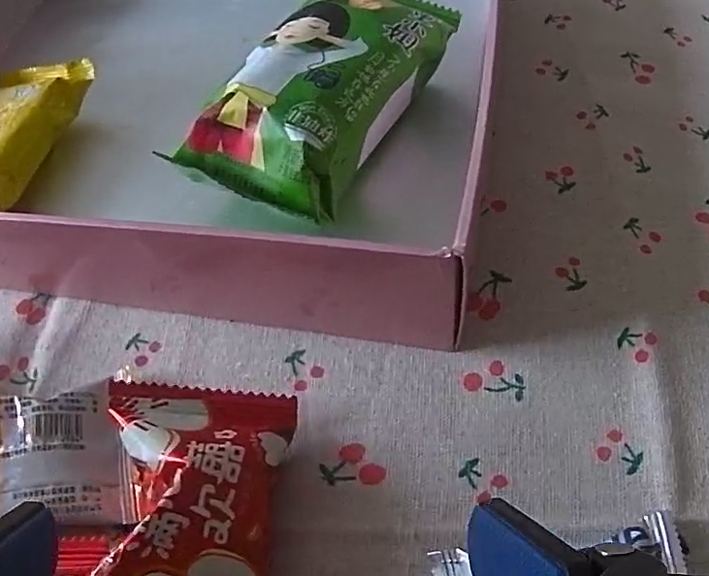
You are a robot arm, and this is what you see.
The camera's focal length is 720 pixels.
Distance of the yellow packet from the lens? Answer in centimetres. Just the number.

25.1

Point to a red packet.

[200, 522]

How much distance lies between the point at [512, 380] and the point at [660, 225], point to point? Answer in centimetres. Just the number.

7.7

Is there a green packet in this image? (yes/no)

yes

